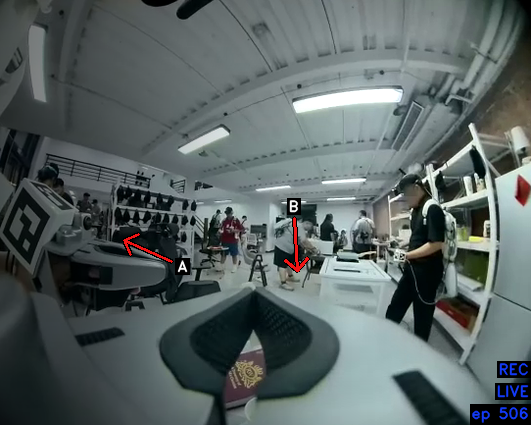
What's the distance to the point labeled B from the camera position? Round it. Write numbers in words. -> Three hundred ninety-two centimetres
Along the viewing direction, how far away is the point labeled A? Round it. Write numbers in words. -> One hundred forty-three centimetres
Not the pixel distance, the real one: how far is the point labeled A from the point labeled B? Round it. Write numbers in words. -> Three hundred ninety centimetres
